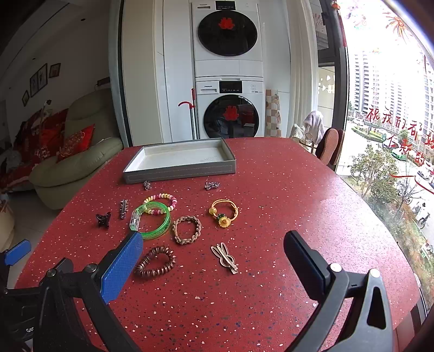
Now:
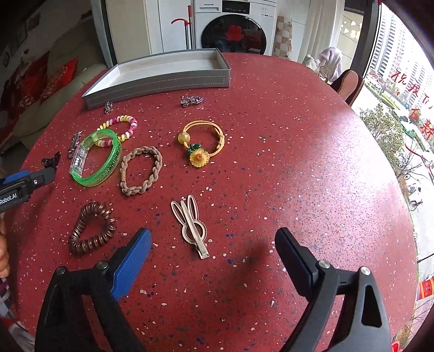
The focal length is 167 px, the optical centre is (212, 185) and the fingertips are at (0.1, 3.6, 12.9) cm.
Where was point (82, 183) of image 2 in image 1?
[143, 236]
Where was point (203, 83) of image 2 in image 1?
[218, 171]
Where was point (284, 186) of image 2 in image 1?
[277, 232]
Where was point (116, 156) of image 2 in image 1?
[169, 221]
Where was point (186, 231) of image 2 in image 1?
[222, 261]
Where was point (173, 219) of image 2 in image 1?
[213, 255]
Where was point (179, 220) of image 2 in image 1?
[217, 255]
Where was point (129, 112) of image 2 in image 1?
[166, 191]
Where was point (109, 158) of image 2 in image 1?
[164, 222]
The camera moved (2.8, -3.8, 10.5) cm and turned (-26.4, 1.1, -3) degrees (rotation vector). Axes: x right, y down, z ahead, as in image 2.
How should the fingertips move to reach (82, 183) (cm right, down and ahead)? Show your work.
Same point in image 1: (143, 236)
Lens distortion: too large to triangulate
Depth by eye ≈ 14.5 cm
Right of the camera ≈ -14.5 cm
Down from the camera ≈ -0.2 cm
Offset = (right, down, depth) - fingertips = (-14.5, -0.2, 14.5) - (0.1, 3.6, 12.9) = (-14.6, -3.8, 1.6) cm
If I closed now, would that point be between the fingertips? no
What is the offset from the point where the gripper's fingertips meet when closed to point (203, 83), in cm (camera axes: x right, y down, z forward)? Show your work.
Same point in image 1: (218, 171)
Lens distortion: too large to triangulate
Depth by eye ≈ 25.0 cm
Right of the camera ≈ -1.5 cm
Down from the camera ≈ -17.7 cm
Offset = (right, down, depth) - fingertips = (-1.5, -17.7, 25.0) - (0.1, 3.6, 12.9) = (-1.6, -21.3, 12.1) cm
If I closed now, would that point be between the fingertips? no
